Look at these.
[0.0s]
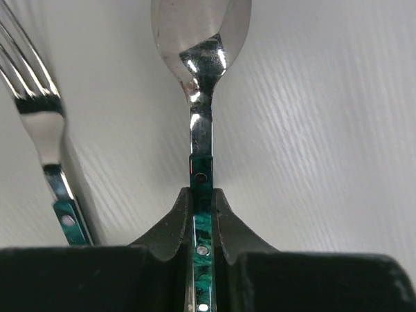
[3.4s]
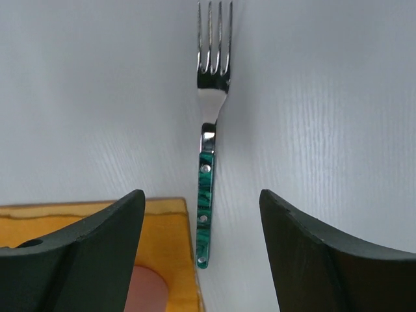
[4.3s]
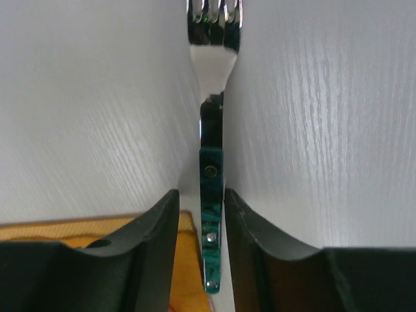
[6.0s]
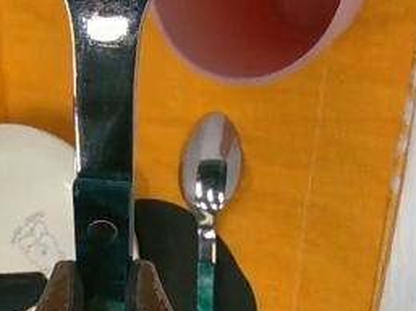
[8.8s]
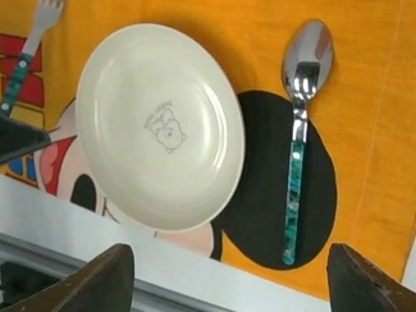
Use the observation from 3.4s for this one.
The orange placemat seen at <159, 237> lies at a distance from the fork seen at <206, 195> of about 6.8 cm.
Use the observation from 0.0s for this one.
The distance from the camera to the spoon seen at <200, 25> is 11.3 cm.
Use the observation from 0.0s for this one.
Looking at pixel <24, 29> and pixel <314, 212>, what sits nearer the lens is pixel <24, 29>.
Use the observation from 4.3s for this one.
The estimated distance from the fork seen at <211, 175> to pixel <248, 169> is 2.2 cm.
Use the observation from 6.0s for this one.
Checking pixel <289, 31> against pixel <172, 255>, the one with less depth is pixel <289, 31>.
